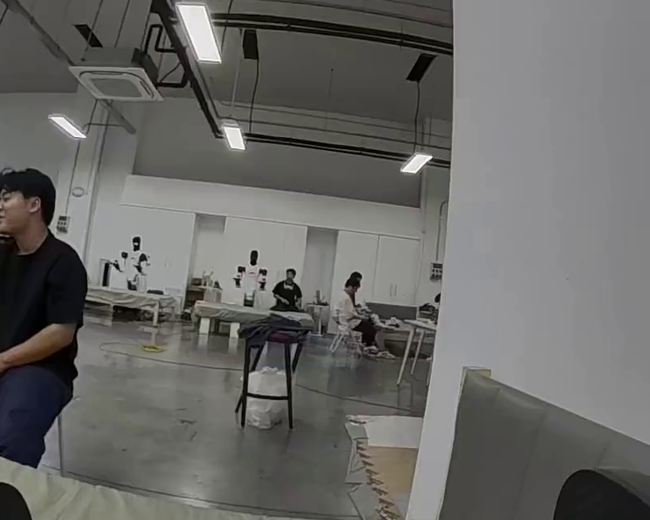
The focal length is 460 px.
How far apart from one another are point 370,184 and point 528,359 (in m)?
8.45

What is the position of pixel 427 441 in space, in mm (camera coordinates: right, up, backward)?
(337, -586, -1396)

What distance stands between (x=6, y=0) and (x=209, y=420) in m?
5.89

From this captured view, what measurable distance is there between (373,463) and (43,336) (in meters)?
1.94

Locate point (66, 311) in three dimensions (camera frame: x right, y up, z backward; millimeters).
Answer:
(-893, -182, -1416)

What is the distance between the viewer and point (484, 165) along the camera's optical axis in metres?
1.21

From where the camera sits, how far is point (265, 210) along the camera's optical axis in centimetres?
865.4

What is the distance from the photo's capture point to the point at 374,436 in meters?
3.04

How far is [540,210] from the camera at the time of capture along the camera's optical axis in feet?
2.89

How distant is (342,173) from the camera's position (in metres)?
9.07

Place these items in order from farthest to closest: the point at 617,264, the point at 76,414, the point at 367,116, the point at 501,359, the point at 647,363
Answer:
the point at 367,116 → the point at 76,414 → the point at 501,359 → the point at 617,264 → the point at 647,363

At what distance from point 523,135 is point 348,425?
2788 mm

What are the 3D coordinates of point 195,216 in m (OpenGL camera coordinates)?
(-2.468, 0.830, -8.475)

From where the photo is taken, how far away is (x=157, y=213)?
27.408ft

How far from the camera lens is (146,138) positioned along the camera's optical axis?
8597 mm

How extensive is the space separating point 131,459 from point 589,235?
2.38 m

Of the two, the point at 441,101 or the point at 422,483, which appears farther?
the point at 441,101

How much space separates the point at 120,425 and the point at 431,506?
2.18 meters

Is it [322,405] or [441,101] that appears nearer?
[322,405]

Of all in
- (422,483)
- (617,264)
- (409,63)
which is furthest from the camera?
(409,63)

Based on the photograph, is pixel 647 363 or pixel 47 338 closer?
pixel 647 363

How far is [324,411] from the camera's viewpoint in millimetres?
3755

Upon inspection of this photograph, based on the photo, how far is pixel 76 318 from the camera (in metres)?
1.44
